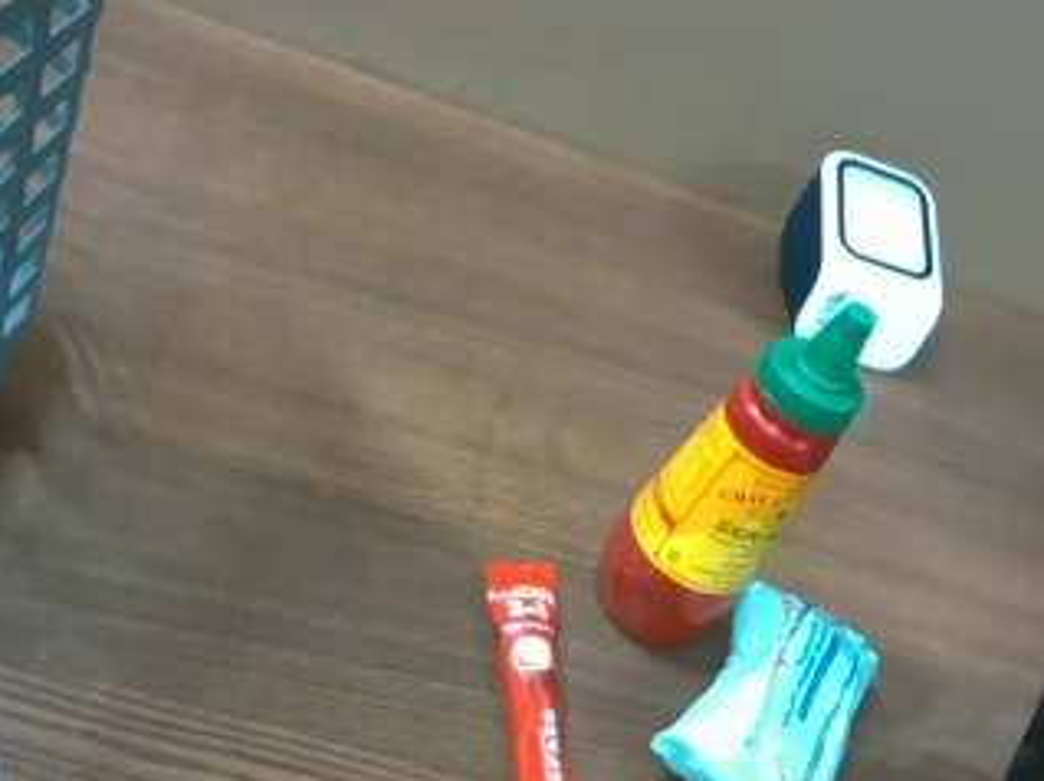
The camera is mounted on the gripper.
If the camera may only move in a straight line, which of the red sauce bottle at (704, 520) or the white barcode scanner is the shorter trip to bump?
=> the red sauce bottle
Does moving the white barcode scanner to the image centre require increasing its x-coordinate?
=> no
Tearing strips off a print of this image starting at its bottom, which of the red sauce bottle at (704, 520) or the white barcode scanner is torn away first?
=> the red sauce bottle
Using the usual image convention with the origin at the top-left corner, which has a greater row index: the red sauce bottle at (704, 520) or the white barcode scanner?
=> the red sauce bottle
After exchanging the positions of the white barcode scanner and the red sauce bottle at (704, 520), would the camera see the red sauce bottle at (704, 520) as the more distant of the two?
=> yes
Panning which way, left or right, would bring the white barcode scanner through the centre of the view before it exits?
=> right
